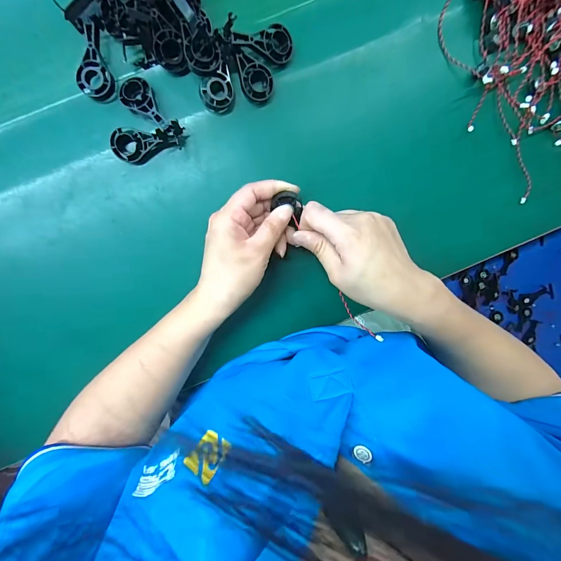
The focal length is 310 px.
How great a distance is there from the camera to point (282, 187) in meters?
0.272

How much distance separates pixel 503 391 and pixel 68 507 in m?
0.364

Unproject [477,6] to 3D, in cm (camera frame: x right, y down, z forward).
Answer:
(18.9, -26.3, 29.7)

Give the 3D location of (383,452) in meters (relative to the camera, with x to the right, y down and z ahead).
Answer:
(0.058, 0.096, 0.174)

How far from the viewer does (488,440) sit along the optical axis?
0.193 meters

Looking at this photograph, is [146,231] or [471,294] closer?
[146,231]

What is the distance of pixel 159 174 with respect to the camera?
297 millimetres

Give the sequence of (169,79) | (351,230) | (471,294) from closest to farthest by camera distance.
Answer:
(351,230), (169,79), (471,294)

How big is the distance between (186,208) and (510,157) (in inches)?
13.45

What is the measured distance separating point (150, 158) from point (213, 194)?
2.60 inches

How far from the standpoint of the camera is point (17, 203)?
0.284 metres

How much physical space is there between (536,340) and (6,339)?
99.6 centimetres

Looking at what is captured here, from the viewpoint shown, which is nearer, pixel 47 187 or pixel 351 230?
pixel 351 230

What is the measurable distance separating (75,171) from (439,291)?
1.118 feet

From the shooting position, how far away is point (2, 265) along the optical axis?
29.5 centimetres

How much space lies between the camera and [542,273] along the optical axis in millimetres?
715

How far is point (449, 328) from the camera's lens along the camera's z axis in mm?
253

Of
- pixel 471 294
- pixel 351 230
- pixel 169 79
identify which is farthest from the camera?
pixel 471 294

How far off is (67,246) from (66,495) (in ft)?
0.697

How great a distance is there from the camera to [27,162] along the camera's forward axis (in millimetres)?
284

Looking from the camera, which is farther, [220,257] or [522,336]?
[522,336]

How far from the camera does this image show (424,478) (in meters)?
0.166

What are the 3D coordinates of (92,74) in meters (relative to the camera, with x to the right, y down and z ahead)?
(-0.162, -0.177, 0.266)
